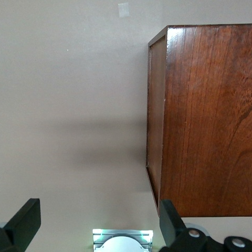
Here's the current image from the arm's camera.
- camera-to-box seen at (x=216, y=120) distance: 13.9 inches
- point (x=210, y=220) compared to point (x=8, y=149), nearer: point (x=8, y=149)
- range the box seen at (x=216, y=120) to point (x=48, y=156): 17.9 inches
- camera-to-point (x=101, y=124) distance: 22.1 inches
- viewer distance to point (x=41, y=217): 25.0 inches
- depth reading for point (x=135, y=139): 22.8 inches
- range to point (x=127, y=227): 25.8 inches
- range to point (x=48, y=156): 22.9 inches
